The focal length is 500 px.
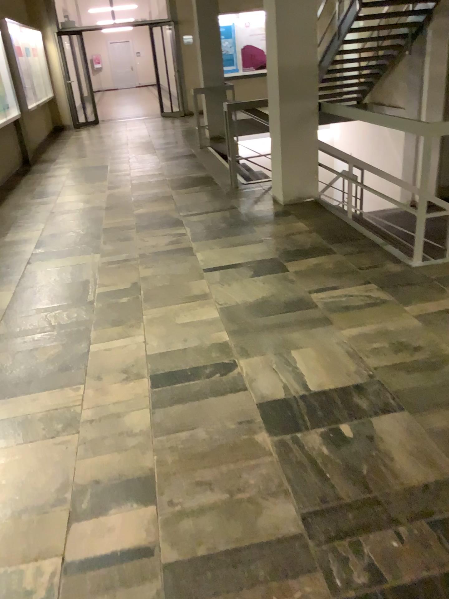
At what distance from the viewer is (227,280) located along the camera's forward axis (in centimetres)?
335

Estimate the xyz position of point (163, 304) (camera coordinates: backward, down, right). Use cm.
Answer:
(-312, 7, -38)

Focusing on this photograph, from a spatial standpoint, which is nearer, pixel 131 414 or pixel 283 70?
pixel 131 414

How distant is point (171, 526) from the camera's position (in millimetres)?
1621

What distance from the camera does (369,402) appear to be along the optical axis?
6.86 feet

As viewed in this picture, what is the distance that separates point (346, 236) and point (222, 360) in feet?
6.22

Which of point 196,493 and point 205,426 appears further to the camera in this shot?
point 205,426

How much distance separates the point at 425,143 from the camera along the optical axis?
9.94ft

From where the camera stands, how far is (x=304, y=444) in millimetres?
1905

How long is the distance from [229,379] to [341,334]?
67 centimetres

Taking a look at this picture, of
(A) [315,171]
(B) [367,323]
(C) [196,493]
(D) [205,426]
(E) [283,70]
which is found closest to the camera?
(C) [196,493]

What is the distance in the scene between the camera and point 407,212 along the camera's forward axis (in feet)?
11.1

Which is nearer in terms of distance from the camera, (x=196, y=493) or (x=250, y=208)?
(x=196, y=493)

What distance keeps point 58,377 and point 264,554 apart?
1432 mm

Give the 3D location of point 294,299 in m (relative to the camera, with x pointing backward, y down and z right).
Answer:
(-3.01, 0.04, 0.43)

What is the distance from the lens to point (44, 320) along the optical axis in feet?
10.1

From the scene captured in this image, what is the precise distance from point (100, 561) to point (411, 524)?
97 cm

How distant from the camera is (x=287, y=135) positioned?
4.68m

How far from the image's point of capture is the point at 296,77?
4.49 metres

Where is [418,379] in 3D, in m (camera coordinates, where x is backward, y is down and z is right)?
(-2.20, 0.38, 0.87)

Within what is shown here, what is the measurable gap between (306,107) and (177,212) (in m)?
1.55

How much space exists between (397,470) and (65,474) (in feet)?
4.01

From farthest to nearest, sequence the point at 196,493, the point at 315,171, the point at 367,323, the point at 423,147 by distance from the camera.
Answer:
the point at 315,171 → the point at 423,147 → the point at 367,323 → the point at 196,493
